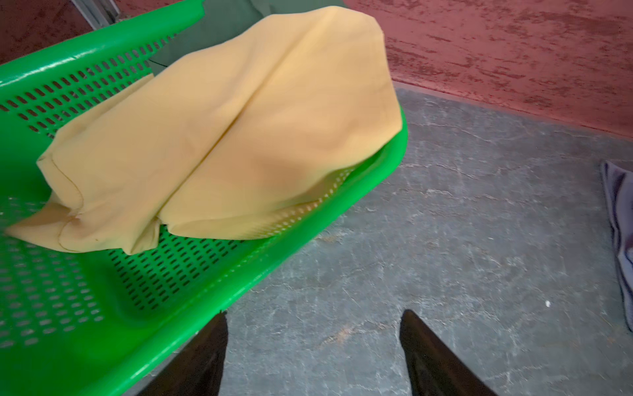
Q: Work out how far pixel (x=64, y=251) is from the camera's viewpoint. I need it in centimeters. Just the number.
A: 19.9
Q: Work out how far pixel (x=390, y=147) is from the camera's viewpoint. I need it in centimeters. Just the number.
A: 21.6
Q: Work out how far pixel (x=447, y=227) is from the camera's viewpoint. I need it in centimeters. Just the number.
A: 30.3
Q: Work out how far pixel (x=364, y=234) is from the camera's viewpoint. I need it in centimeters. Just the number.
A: 28.6
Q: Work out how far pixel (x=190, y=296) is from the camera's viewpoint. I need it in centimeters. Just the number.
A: 23.1
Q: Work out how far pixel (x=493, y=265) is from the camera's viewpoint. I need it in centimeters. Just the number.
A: 29.4
